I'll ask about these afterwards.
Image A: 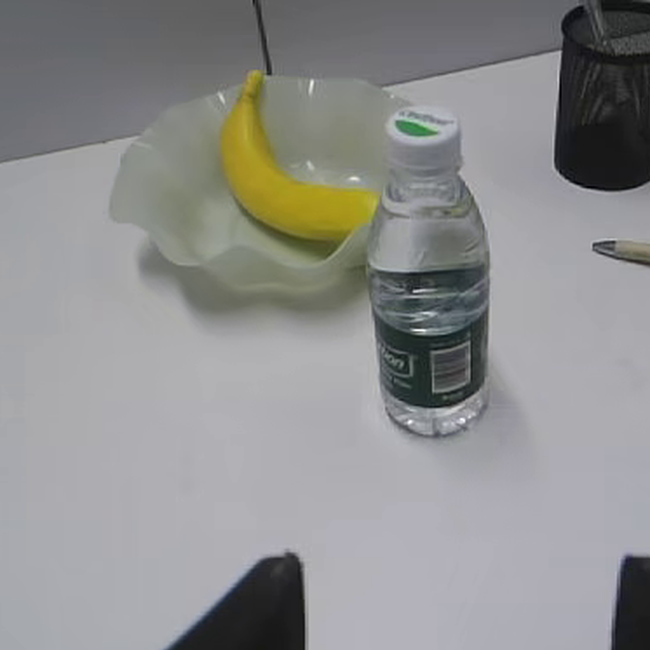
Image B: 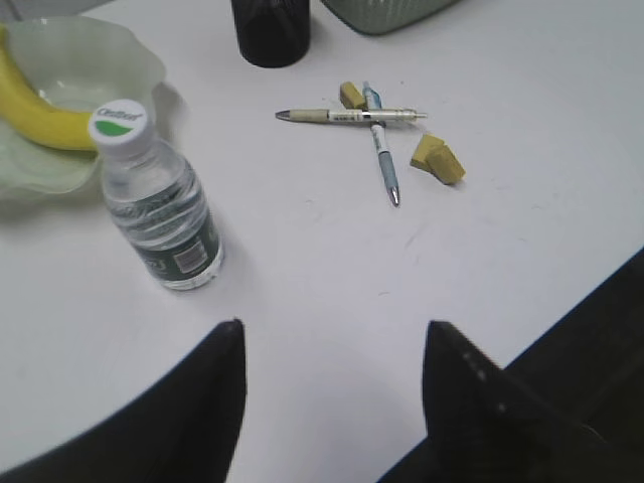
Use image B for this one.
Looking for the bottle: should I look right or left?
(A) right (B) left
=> B
